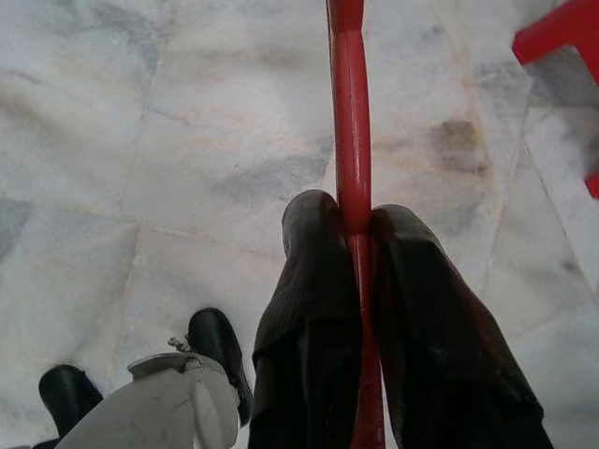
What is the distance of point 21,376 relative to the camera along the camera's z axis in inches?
23.81

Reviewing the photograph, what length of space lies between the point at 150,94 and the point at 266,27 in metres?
0.226

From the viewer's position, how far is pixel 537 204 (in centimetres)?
68.9

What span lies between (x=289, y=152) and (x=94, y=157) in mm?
321

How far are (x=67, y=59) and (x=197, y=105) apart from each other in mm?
223

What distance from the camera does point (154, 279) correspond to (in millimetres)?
622

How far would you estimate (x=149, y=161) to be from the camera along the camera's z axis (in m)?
0.627

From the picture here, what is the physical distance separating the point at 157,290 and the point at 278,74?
16.32 inches

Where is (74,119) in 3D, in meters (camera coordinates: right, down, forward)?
(-0.374, -0.164, 0.620)

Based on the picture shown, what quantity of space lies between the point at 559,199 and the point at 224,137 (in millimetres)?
615

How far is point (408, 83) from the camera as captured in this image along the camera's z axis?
66.2 centimetres

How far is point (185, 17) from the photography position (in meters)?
0.634

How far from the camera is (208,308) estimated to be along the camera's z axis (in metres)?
0.623

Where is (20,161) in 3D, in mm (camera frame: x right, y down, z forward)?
(-458, -94, 613)

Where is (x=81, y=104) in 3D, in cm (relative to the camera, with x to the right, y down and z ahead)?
(-36.2, -18.9, 62.1)

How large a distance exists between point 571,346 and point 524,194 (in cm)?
30.1

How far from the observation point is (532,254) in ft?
2.267

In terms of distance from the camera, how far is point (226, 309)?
0.630 metres
